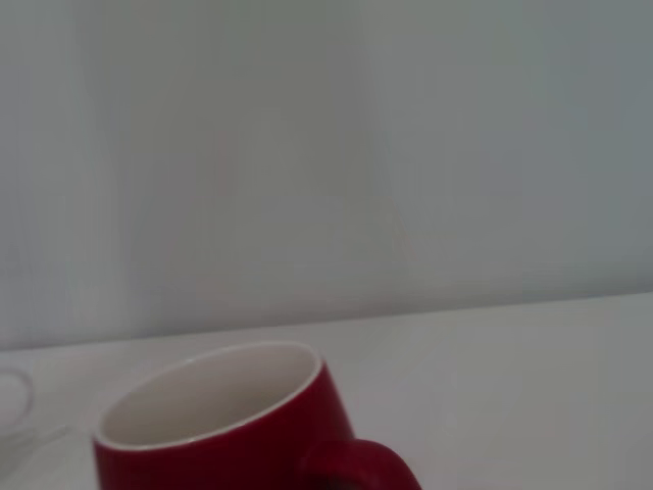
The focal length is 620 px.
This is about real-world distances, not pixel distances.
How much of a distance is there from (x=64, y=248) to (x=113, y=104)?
159 millimetres

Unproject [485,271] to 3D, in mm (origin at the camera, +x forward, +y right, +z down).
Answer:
(519, 127, 21)

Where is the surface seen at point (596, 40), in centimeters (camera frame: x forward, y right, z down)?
(42.4, 17.9, -14.0)

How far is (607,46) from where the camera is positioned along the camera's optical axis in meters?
0.424

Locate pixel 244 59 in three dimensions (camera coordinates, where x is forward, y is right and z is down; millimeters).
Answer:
(505, -72, -152)

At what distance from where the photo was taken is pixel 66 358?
620 millimetres

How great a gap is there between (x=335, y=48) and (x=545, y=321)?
10.43 inches

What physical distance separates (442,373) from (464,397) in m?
0.038

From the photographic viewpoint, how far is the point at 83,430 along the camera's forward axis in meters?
0.450

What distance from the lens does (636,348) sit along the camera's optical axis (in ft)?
1.345

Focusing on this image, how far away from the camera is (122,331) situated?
2.070 feet

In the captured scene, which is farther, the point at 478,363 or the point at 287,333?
the point at 287,333

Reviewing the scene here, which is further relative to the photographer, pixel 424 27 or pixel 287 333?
pixel 287 333

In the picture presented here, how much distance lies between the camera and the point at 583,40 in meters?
0.427

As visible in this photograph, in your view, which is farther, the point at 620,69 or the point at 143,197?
the point at 143,197

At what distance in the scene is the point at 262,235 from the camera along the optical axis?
55.7 centimetres

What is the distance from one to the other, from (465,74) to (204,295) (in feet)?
1.023

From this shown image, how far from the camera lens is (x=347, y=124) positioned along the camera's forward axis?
1.646ft

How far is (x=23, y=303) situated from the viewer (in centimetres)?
64.8

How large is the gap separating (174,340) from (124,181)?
15.9 centimetres

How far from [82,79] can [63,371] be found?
0.883 feet
